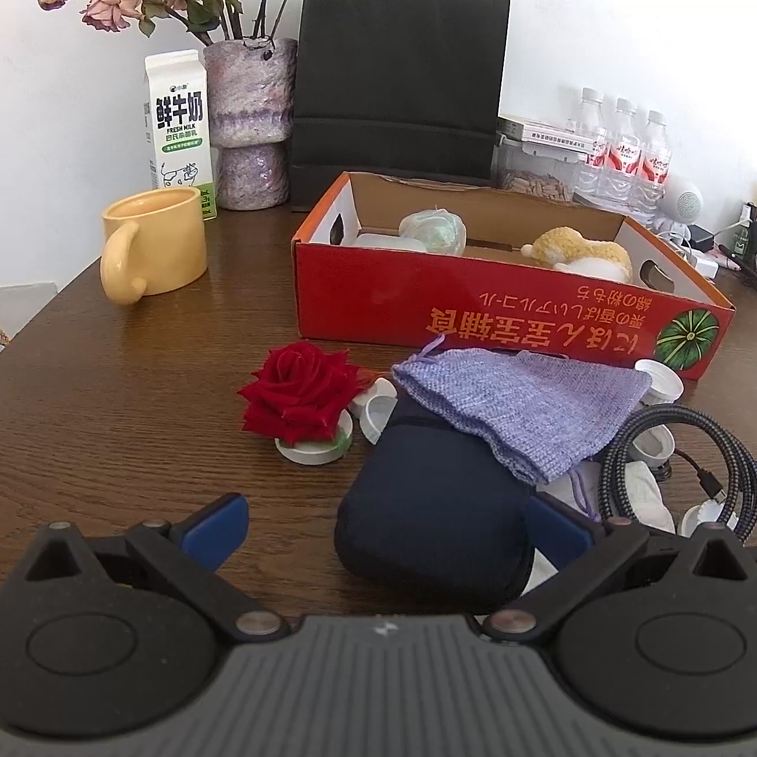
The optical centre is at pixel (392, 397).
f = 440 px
> If the camera's axes are x right, y down, z forward, what are the coordinates of the yellow plush relative to the camera, in cm?
(16.1, -13.2, 37.1)
> Where is the red fabric rose located with respect to the camera? Answer as x, y, z in cm, with axes x right, y down, z forward.
(-3.9, 0.2, 19.5)
> With axes x right, y down, z forward, give the vector in cm that goes from the camera to the yellow mug.
(-19.2, -12.9, 30.7)
